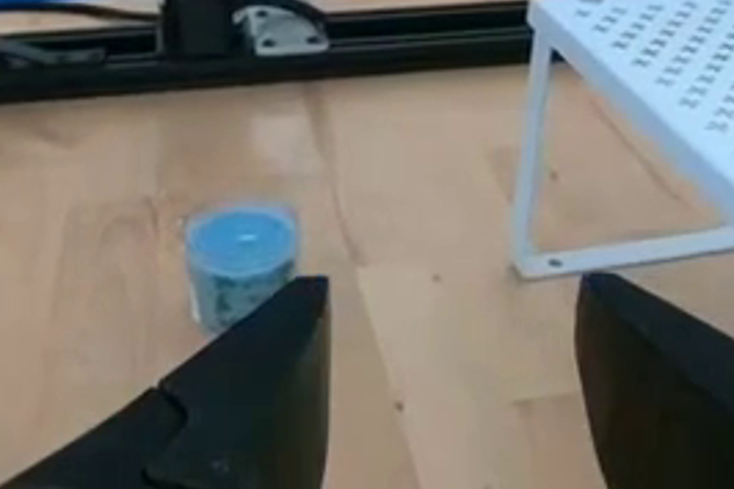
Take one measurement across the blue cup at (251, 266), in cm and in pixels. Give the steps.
Physical size ≈ 4.8 cm
Edge pixels: (186, 275), (295, 260)
Size in the image = √((295 - 186)² + (275 - 260)²) = 110 px
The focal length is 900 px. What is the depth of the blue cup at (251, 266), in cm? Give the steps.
Depth = focal length × physical size / size in the image = 900 × 4.8 / 110 = 39.3 cm
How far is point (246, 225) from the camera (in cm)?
40.0
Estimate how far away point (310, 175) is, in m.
0.505
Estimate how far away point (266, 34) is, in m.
0.606
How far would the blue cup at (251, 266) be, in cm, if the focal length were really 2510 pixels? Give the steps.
Depth = focal length × physical size / size in the image = 2510 × 4.8 / 110 = 109.5 cm
